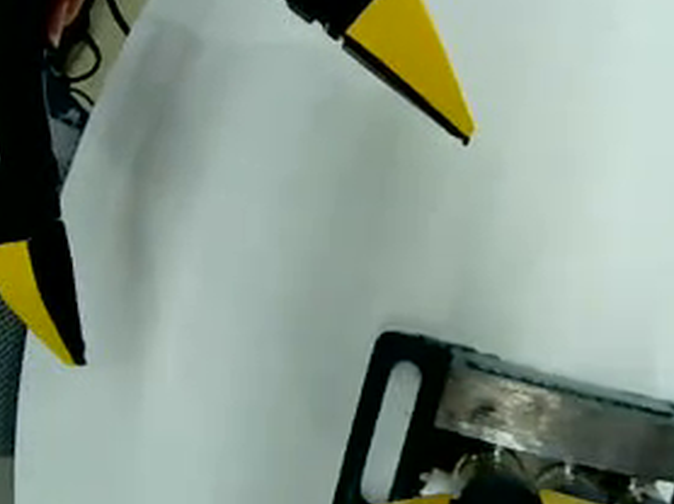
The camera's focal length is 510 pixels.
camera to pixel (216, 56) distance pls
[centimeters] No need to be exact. About 23 centimeters from the camera.
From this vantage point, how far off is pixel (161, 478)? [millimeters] Close to 208 millimeters.
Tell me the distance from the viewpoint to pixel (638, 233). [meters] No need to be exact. Approximately 0.17 meters.
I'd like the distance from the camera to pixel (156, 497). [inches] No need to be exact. 8 inches.
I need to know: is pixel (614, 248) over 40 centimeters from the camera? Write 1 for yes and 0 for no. 0
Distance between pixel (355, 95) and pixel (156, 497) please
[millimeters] About 198 millimeters apart.
